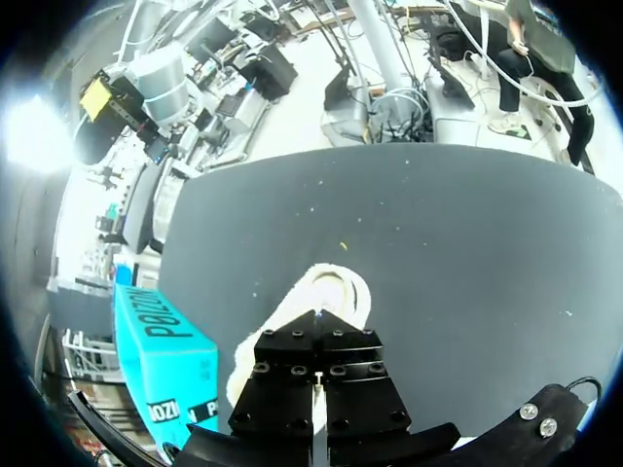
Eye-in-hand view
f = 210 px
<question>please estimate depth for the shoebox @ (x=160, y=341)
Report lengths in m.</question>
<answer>0.236m</answer>
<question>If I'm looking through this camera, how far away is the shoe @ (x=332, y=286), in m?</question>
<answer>0.199m</answer>
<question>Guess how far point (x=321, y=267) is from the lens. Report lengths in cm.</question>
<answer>20.3cm</answer>
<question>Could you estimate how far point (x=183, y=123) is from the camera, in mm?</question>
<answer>2469mm</answer>
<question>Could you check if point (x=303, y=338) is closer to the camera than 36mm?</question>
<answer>No</answer>
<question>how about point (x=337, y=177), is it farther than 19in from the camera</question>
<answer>No</answer>
